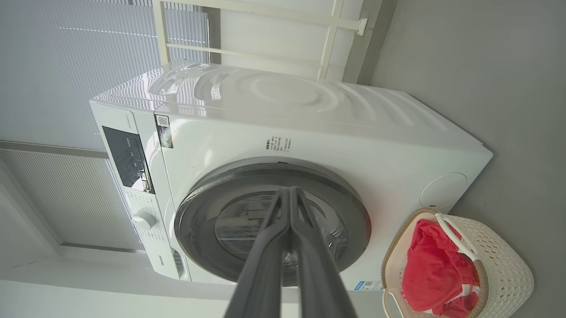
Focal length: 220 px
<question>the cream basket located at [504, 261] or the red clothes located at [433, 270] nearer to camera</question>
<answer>the cream basket</answer>
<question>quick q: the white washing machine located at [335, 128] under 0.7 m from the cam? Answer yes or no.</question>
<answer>yes</answer>
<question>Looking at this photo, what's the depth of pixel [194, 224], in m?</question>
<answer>about 0.488 m</answer>
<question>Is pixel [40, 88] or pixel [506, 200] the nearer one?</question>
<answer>pixel [506, 200]</answer>
